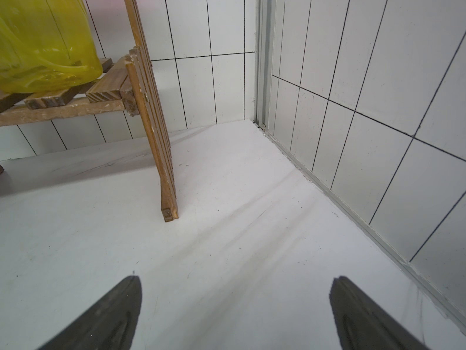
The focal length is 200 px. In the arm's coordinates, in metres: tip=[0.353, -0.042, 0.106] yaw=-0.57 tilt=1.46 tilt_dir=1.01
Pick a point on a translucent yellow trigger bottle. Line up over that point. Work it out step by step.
Translucent yellow trigger bottle: at (28, 42)
Where the gripper would land: below the image
Offset right in the image ≈ -0.156 m
Offset up in the image ≈ 0.121 m
Image right, in the arm's axes = (cos(yaw), sin(yaw)) = (cos(-0.57), sin(-0.57)) = (0.842, -0.540)
Image up, in the arm's axes = (-sin(yaw), cos(yaw)) = (0.540, 0.842)
Move = offset right * image right + offset up * image up = -0.156 * (0.842, -0.540) + 0.121 * (0.540, 0.842) = (-0.066, 0.186) m
Target = tip + move = (0.353, -0.042) + (-0.066, 0.186) = (0.287, 0.144) m
Distance to move = sqrt((-0.066)^2 + 0.186^2) = 0.197 m
Lined up to begin with (within 0.02 m)? 0.197 >= 0.02, so no
